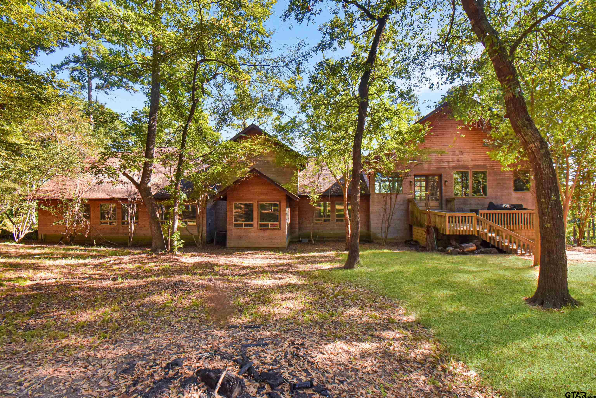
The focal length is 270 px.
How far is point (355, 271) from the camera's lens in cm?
865

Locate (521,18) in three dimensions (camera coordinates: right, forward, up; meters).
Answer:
(5.83, 7.00, 4.71)

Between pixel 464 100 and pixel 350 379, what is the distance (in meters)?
7.55

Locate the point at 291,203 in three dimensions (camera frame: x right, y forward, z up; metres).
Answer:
(-0.41, 16.98, -0.27)

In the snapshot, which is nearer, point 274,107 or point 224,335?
point 224,335

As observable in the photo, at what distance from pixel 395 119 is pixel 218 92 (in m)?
7.83

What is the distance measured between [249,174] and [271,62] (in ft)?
16.7

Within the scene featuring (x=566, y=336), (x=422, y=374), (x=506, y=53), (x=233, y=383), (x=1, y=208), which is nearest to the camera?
(x=233, y=383)

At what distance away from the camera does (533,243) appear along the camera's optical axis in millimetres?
10617

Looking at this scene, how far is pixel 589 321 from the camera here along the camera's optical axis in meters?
4.63

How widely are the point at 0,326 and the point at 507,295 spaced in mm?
9778

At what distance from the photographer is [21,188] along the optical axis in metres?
12.3

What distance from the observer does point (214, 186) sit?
14.3 meters

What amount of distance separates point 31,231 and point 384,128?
21.9 meters

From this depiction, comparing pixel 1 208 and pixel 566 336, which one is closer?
pixel 566 336

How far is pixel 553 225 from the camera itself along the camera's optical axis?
540 cm

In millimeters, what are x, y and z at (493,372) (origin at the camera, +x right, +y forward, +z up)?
(2503, 3441, -2223)

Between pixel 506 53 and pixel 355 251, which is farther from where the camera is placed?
pixel 355 251

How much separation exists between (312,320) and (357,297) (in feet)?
5.69

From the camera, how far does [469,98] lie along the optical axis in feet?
24.5

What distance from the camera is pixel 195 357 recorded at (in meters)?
3.45

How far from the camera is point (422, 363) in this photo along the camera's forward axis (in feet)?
12.1

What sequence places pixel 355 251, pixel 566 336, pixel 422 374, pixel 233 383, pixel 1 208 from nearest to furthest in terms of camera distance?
1. pixel 233 383
2. pixel 422 374
3. pixel 566 336
4. pixel 355 251
5. pixel 1 208
